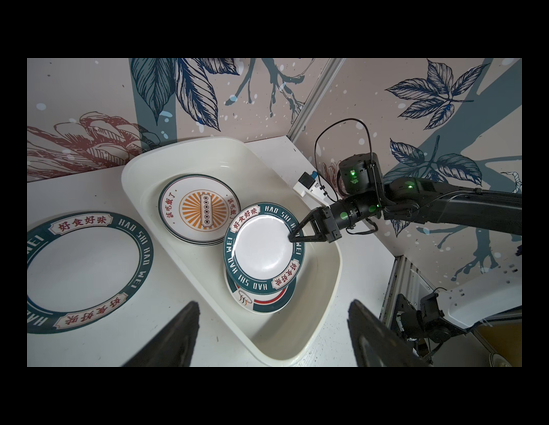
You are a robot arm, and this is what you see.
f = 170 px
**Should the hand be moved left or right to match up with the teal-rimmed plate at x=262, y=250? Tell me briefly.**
Should be left.

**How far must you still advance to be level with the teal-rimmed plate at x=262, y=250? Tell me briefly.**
24.2 cm along the approach axis.

